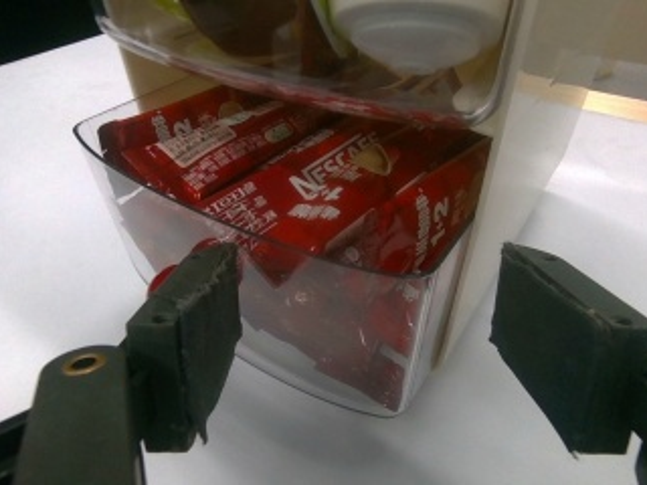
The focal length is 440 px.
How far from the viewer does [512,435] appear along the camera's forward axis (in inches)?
5.63

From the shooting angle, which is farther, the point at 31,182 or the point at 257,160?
the point at 31,182

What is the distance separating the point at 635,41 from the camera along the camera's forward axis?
58.99 inches

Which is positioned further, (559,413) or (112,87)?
(112,87)

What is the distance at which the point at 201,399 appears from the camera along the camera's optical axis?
0.243 ft

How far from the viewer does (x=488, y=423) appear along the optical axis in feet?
0.480

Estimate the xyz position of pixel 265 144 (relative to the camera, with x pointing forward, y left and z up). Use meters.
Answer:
(0.161, 0.021, 0.036)

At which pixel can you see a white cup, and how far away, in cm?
(415,31), 8.1 cm

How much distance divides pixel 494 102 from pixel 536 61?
0.017 metres

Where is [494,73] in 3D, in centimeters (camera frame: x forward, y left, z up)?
(8.0, -3.1, 3.1)

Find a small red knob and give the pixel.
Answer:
[164, 277]

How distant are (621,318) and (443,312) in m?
0.041

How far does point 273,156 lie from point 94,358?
105 millimetres

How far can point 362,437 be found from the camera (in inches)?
5.67

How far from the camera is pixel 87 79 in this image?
15.16 inches

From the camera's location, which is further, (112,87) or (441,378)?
(112,87)

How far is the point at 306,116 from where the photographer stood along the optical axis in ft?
0.556

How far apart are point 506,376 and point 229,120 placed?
0.139 metres

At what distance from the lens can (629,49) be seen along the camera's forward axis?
4.986 ft
